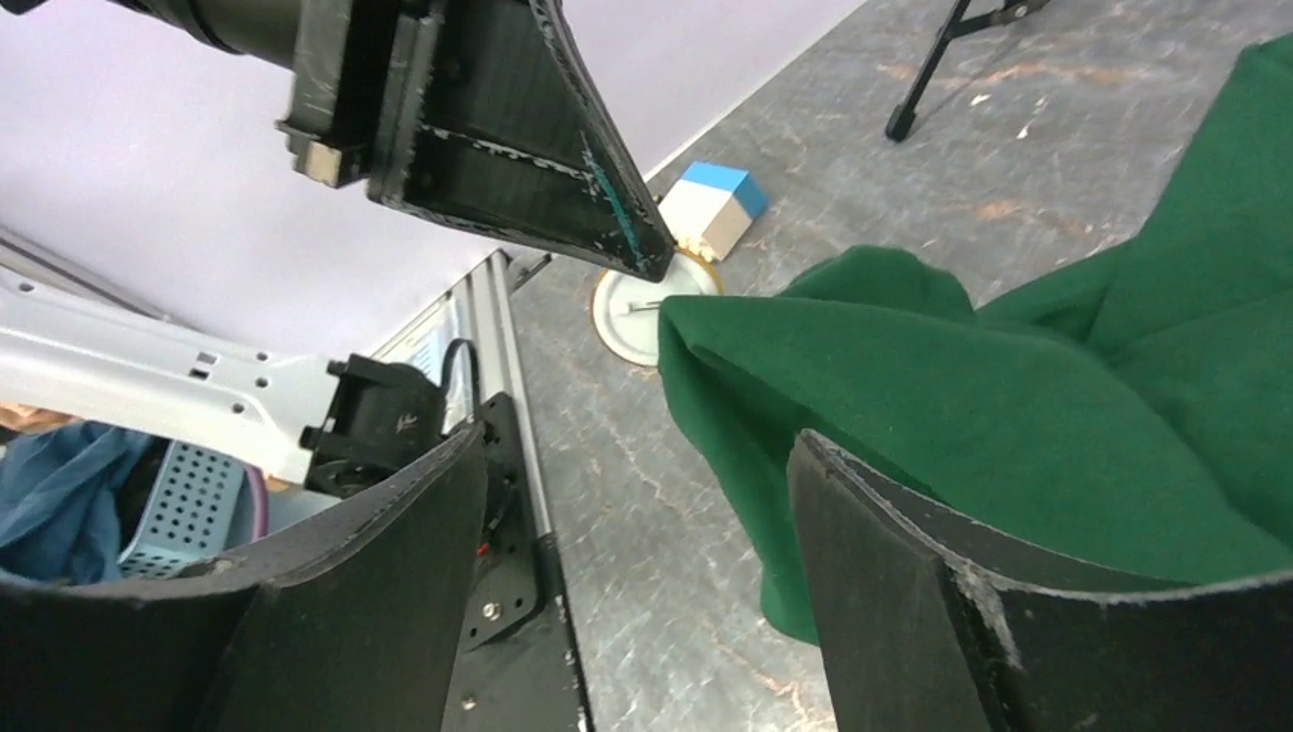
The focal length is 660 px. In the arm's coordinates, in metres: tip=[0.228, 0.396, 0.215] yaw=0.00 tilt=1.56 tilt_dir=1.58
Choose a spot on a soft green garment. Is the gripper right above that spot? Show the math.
Soft green garment: at (1080, 410)
Where the gripper would land: (898, 654)
Error right in the image ≈ 0.095 m
Error up in the image ≈ 0.046 m
Image right, in the arm's axes = (cos(yaw), sin(yaw)) = (cos(0.00), sin(0.00)) = (1.000, 0.000)
Image up, in the arm's axes = (-sin(yaw), cos(yaw)) = (0.000, 1.000)
Move = error right · image right + error up · image up = 0.095 · (1.000, 0.000) + 0.046 · (0.000, 1.000) = (0.095, 0.046) m
New position = tip + move = (0.228, 0.396) + (0.095, 0.046) = (0.323, 0.442) m
Distance to move = √(0.095² + 0.046²) = 0.106 m
Lined up (within 0.02 m)? 0.106 ≥ 0.02, so no
